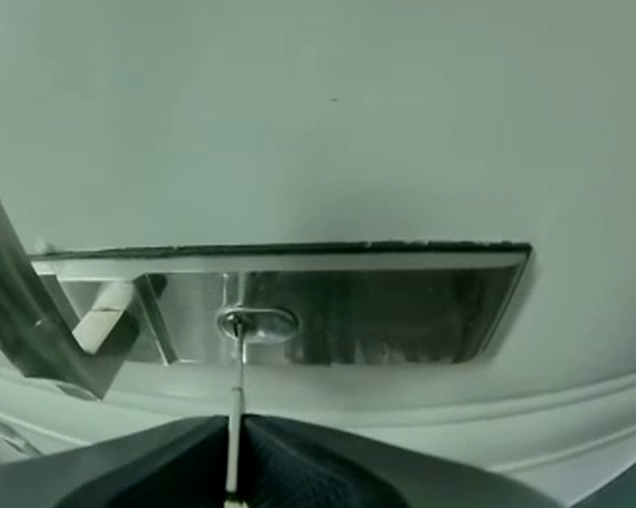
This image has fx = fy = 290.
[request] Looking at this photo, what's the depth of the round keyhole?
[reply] 0.134 metres, roughly.
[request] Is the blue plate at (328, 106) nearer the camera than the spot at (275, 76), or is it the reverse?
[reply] I can't find the blue plate in this picture.
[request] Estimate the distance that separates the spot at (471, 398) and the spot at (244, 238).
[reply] 0.200 metres
